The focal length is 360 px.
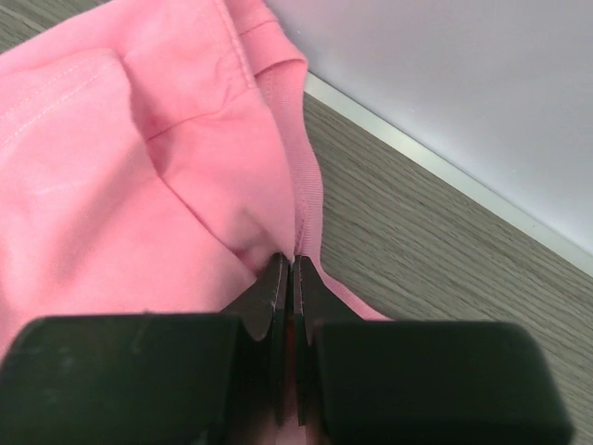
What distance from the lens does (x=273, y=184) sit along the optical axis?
13.7 centimetres

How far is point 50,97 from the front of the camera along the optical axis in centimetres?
12.7

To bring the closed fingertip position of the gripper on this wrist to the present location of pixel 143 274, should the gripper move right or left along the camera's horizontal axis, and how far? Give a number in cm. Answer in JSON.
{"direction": "left", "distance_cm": 5.6}

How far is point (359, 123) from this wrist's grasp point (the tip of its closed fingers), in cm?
7.5

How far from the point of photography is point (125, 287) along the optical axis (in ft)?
0.447

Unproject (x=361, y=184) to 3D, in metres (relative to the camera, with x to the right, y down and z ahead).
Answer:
(0.029, -0.017, 0.166)

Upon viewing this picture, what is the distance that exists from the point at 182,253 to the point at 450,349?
4.71 inches

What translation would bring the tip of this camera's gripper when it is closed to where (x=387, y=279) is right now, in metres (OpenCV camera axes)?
(0.043, 0.008, 0.014)

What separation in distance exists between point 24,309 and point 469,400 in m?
0.151

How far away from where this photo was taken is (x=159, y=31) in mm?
131

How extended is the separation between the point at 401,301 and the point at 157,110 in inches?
5.10

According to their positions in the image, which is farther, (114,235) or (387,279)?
(387,279)

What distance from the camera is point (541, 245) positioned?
0.597 ft

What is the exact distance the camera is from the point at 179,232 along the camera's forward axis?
13.8cm

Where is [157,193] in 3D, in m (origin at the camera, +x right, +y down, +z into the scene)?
(-0.053, -0.011, 0.138)

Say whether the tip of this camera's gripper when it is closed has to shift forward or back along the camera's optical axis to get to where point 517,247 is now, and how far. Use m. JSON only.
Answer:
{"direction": "forward", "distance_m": 0.029}

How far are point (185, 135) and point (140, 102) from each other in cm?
2.0

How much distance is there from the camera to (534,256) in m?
0.180

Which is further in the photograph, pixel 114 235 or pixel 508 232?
pixel 508 232

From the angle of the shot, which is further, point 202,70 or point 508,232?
point 508,232

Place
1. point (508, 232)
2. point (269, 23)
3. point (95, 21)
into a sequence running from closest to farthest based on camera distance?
point (95, 21)
point (269, 23)
point (508, 232)

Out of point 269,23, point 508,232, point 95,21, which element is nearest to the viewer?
point 95,21

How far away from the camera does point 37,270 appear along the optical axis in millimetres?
129

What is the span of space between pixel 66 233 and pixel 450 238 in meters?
0.162

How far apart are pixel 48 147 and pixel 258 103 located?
0.077m

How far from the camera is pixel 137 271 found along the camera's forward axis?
13.7cm

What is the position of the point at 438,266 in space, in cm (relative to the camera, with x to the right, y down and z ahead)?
(6.6, 2.1, 16.9)
